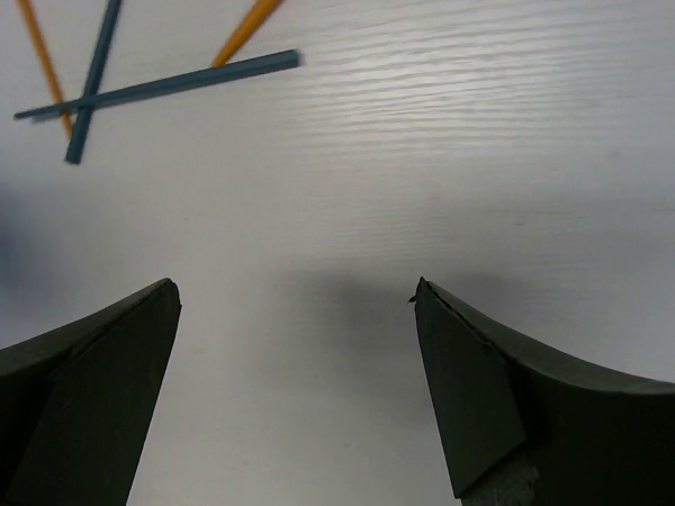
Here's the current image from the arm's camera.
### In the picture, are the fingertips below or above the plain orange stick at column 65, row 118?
below

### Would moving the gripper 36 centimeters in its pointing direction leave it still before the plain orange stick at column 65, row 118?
nope

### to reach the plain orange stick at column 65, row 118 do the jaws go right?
nope

